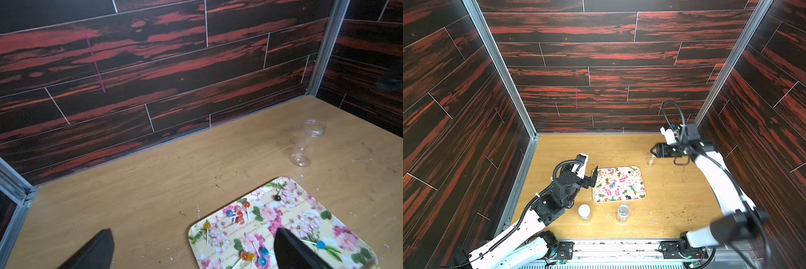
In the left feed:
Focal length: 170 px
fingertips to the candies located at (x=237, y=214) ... 32.9 cm.
